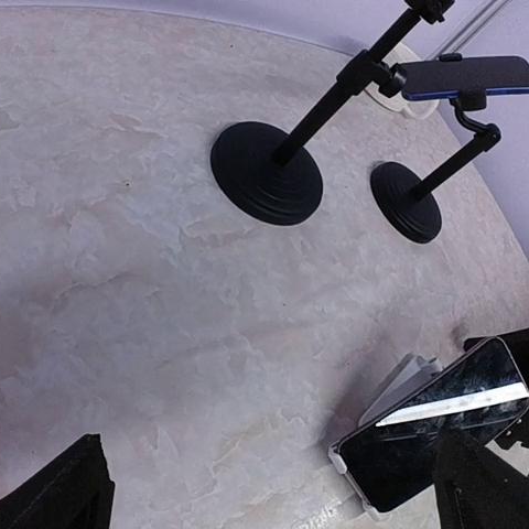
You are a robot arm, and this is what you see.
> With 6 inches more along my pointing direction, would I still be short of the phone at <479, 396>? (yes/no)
no
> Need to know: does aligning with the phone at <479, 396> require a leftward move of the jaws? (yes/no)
no
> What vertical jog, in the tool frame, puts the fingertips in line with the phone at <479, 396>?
down by 4.0 inches
